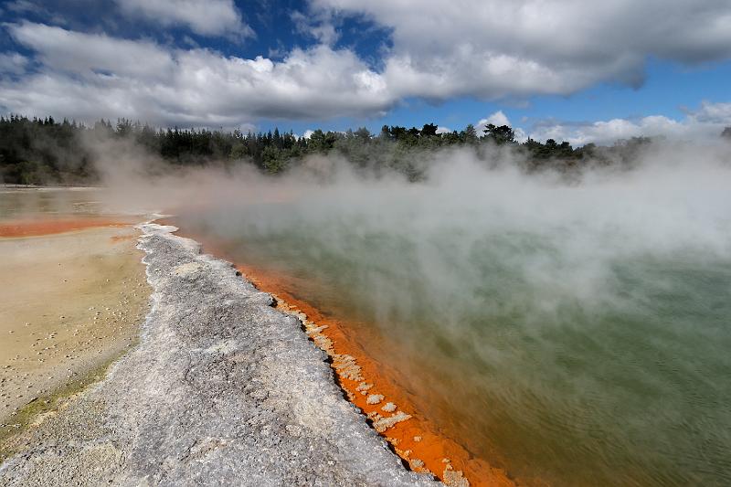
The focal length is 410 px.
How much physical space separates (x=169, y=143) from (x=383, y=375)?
6212 cm

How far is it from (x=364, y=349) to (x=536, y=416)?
8.70 ft

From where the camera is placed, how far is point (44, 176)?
48344 mm

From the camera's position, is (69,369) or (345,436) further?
(69,369)

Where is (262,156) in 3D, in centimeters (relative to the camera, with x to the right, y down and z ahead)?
(-1295, -1094, 5116)

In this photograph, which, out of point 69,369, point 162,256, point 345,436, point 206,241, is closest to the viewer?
point 345,436

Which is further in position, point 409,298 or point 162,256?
point 162,256

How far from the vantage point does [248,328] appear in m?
6.55

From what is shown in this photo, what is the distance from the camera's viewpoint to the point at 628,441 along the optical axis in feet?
14.8

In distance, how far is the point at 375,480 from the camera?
366 centimetres

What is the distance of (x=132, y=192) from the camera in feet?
126

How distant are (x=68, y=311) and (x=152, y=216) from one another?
16.0 meters

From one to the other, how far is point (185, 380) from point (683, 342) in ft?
25.0

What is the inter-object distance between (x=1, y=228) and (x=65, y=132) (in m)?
49.8

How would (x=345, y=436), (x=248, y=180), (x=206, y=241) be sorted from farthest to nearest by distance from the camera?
(x=248, y=180) > (x=206, y=241) > (x=345, y=436)

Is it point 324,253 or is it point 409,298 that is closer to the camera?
point 409,298

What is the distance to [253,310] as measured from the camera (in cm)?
731

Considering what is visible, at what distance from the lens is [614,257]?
1190cm

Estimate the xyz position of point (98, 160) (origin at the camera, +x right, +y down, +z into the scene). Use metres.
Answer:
(-35.24, -10.96, 53.53)

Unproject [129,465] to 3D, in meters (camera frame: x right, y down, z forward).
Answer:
(-2.20, 2.07, 3.78)

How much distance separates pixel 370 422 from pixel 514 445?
1614 millimetres

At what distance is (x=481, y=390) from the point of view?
5438 mm

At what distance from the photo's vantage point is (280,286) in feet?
31.2
